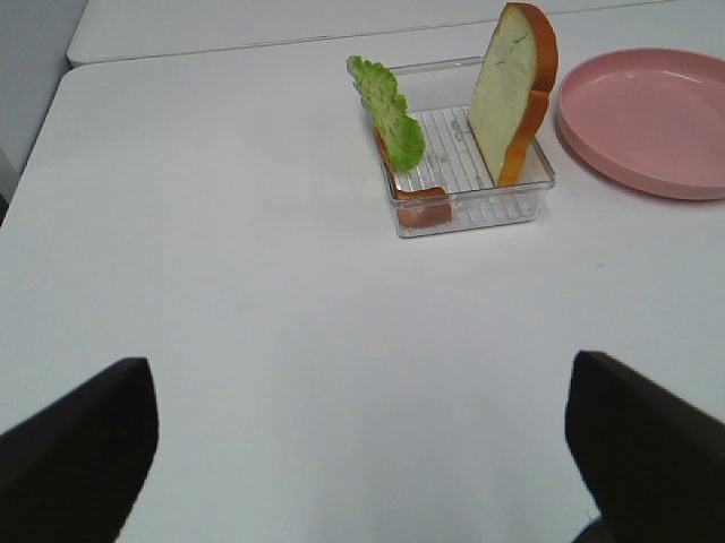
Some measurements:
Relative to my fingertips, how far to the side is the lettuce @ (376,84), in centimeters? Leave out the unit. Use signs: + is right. 2.0
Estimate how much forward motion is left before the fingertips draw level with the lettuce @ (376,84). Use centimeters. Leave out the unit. 41.5
